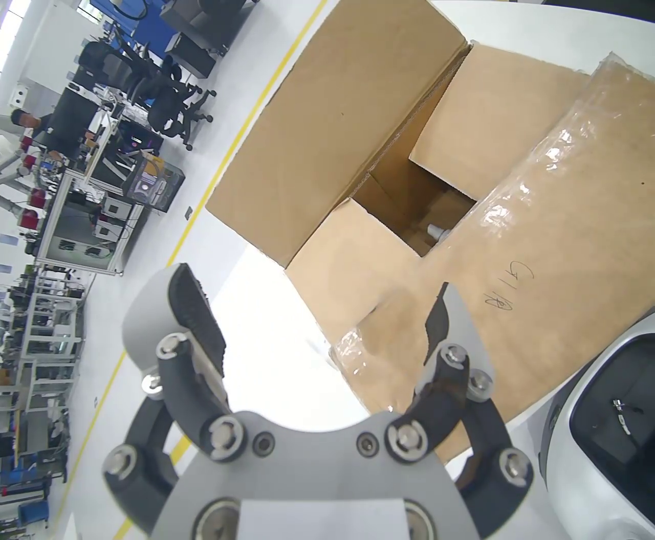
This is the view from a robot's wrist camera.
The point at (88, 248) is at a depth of 284cm.
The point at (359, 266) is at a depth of 25cm.
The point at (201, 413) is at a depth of 6cm.
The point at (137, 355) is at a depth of 8cm.
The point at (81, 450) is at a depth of 279cm.
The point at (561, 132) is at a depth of 16cm.
